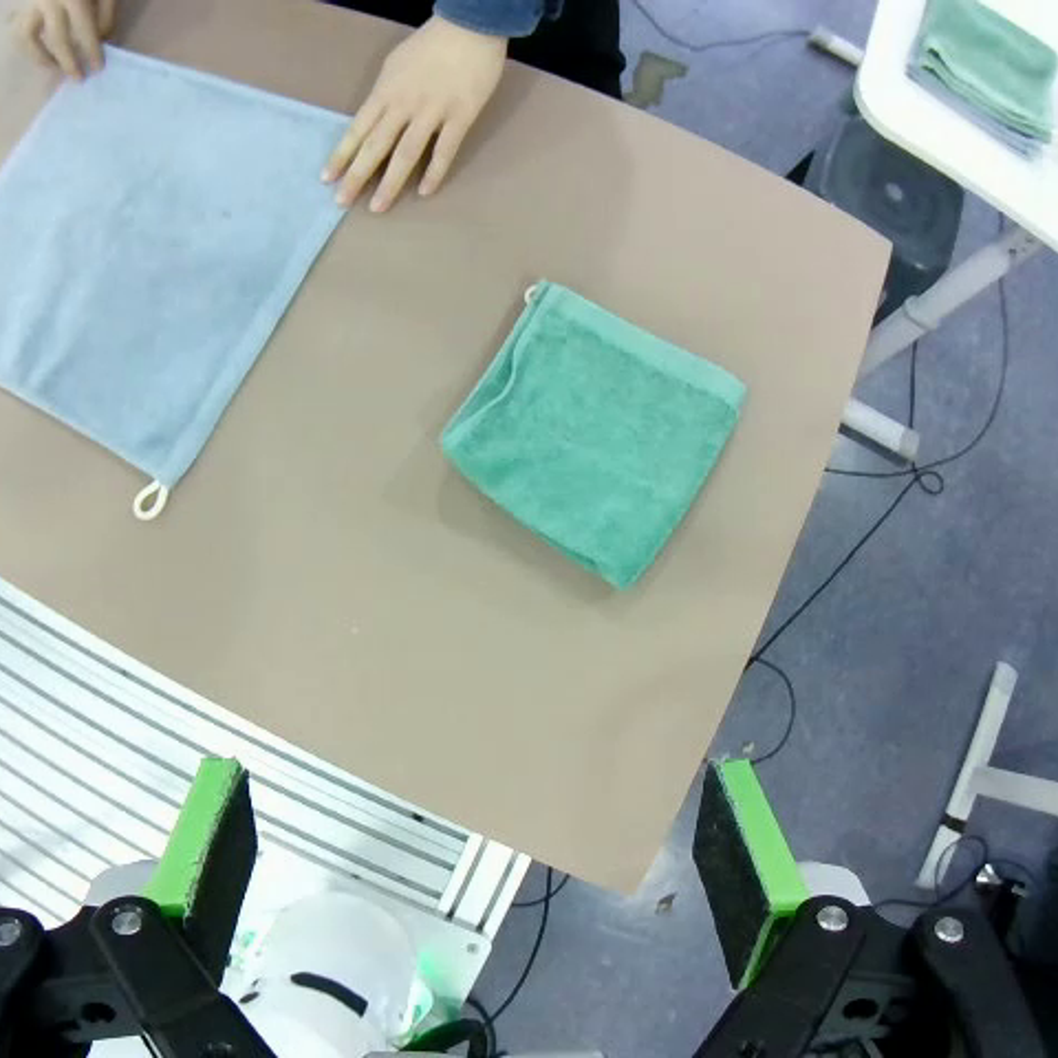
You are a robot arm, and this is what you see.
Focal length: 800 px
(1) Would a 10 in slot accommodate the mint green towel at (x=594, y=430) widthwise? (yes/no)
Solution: yes
